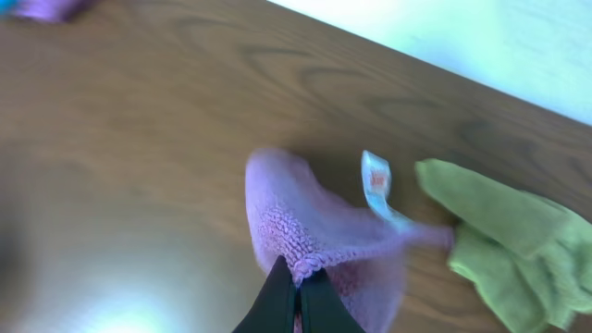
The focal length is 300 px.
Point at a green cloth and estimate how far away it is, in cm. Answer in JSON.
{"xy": [523, 246], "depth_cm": 33.4}
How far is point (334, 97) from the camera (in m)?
0.433
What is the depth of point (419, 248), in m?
0.377
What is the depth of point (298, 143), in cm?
40.7
